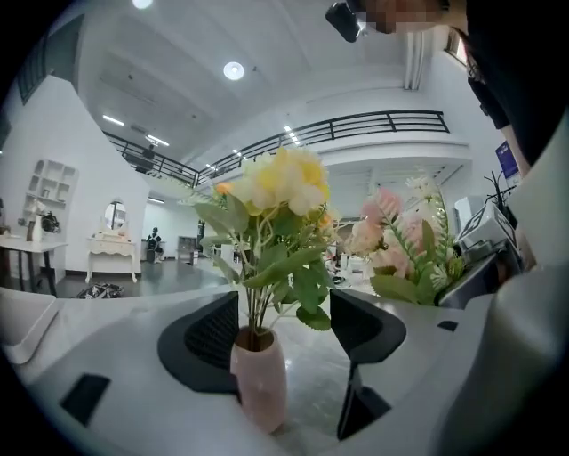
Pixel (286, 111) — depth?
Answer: 3.82 m
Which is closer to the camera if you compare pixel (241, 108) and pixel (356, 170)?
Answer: pixel (356, 170)
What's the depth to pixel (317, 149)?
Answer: 2.23 m
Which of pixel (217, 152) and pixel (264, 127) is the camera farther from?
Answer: pixel (217, 152)
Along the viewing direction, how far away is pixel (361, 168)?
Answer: 2.27 m
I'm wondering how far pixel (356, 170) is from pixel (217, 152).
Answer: 6.07 m
